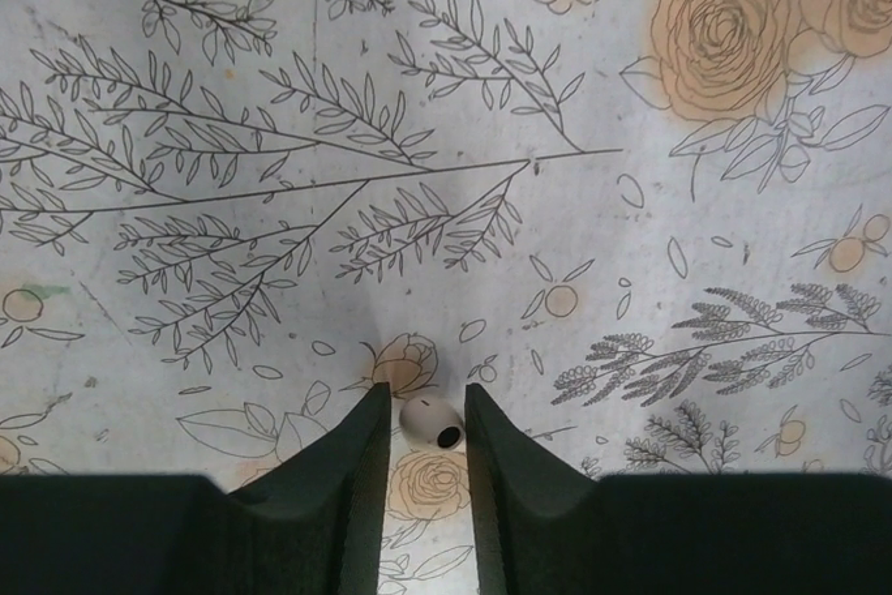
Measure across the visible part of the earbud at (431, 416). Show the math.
True span ≈ 1.4 cm
Endpoints: (431, 396), (431, 448)
Span in pixels = 448 − 396 = 52 px
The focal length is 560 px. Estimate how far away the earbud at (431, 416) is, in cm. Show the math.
Depth = focal length × true span ÷ span in pixels = 560 × 1.4 ÷ 52 = 15.1 cm
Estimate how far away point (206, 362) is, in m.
0.14
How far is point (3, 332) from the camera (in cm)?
13.0
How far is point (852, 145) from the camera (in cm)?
15.3
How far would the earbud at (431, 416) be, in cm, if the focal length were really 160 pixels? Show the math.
Depth = focal length × true span ÷ span in pixels = 160 × 1.4 ÷ 52 = 4.3 cm
